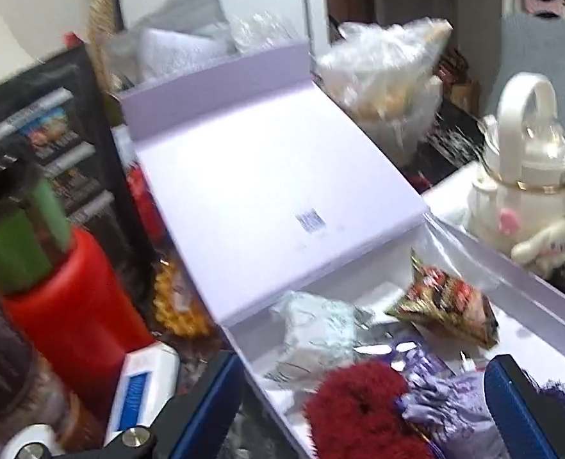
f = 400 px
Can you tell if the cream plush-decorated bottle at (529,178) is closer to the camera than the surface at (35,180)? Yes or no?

No

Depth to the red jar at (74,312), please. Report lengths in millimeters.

226 mm

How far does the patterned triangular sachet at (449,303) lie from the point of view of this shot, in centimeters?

26.3 cm

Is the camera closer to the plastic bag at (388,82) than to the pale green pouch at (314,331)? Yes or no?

No

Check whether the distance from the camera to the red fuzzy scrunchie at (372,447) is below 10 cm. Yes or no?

No

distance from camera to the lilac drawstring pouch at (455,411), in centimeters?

17.8 cm

